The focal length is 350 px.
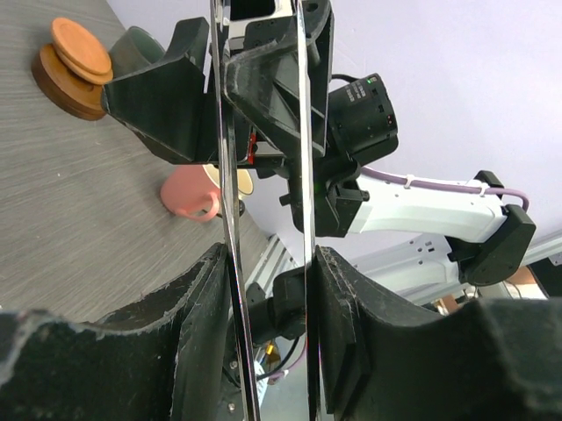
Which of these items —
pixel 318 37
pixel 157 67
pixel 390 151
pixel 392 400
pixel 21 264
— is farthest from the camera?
pixel 21 264

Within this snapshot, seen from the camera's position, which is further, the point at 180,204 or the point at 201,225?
the point at 201,225

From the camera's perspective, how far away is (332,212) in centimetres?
32.7

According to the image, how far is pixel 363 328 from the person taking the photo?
6.8cm

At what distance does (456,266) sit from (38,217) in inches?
19.35

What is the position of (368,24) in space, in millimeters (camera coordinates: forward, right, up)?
(633, 160, 349)

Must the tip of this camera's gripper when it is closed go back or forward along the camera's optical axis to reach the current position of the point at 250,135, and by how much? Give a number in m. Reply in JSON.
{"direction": "forward", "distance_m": 0.067}

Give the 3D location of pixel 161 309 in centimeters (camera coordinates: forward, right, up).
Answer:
(7.9, -2.8, -2.2)

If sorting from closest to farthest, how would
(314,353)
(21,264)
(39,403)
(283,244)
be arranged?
(39,403), (314,353), (21,264), (283,244)

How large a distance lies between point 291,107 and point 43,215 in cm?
33.2

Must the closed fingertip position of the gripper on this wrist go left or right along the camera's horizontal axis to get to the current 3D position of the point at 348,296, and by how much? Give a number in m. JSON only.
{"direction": "right", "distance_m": 0.020}

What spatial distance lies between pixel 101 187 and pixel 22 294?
179 millimetres

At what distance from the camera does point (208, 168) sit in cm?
52.0

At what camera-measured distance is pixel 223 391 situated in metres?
0.462

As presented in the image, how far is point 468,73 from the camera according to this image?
2.070ft

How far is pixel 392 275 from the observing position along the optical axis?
1.510 feet

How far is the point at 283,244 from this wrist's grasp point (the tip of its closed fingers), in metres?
0.712

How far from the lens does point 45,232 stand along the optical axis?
14.26 inches

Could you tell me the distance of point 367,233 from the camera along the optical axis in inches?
31.18

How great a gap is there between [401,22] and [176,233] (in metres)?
0.546

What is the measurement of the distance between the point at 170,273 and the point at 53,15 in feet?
1.486

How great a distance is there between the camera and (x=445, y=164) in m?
0.699

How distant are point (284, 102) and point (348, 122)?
124 millimetres

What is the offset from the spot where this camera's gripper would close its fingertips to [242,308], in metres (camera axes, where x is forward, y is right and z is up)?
(-0.018, -0.012, -0.018)

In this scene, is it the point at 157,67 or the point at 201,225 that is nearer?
the point at 157,67

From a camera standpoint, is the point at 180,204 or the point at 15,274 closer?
the point at 15,274

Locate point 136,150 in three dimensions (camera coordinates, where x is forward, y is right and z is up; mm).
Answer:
(556, -235, 101)
